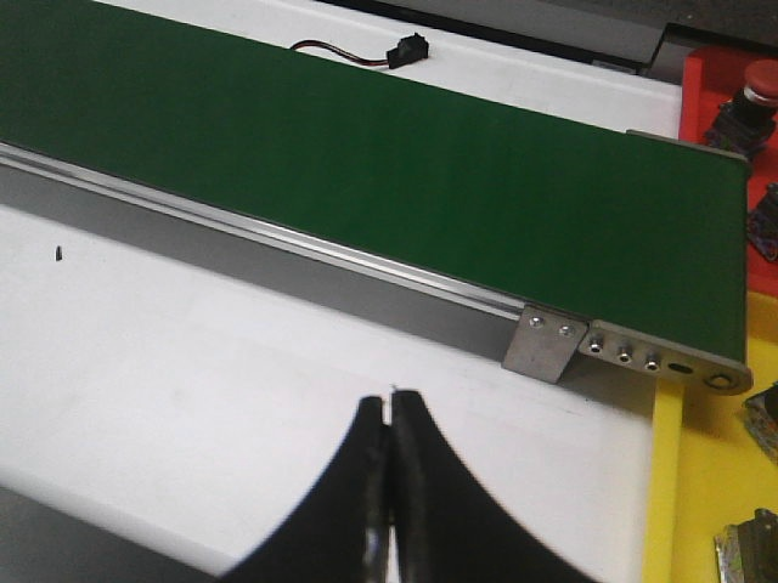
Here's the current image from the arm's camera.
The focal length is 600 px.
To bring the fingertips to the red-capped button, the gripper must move 0.255 metres to the right, 0.058 metres up and 0.344 metres forward.
